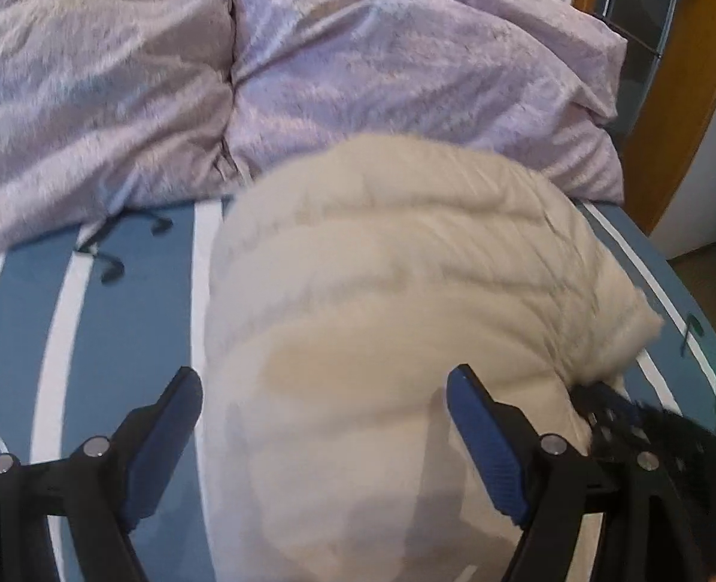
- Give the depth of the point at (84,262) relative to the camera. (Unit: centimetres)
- The camera is 27.4 centimetres from the point at (84,262).
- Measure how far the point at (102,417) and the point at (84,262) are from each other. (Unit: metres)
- roughly 0.162 metres
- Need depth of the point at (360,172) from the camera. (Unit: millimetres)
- Looks like 173 millimetres.
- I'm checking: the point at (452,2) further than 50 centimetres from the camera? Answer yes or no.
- no
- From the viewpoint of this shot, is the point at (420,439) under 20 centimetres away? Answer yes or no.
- yes
